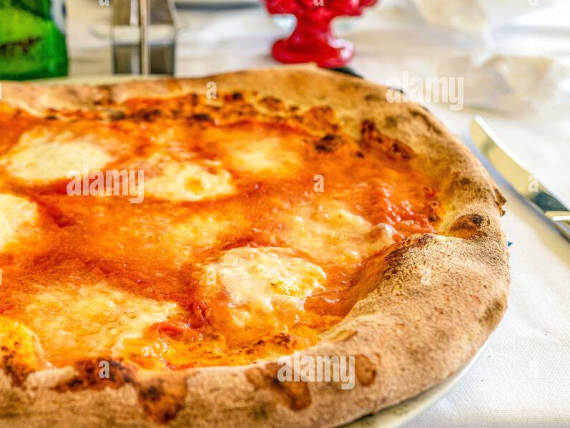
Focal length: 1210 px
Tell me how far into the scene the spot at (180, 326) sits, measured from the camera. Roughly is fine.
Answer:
Approximately 51 centimetres.
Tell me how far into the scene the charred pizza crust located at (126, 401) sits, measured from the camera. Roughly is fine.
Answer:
Approximately 44 centimetres.
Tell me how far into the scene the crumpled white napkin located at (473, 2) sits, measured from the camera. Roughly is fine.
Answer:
Approximately 83 centimetres.
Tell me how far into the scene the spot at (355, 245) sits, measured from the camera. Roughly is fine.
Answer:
Approximately 55 centimetres.
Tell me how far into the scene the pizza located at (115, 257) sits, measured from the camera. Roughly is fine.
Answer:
Approximately 55 centimetres.
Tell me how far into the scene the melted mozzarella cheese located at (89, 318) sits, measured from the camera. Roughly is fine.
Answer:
Approximately 51 centimetres.
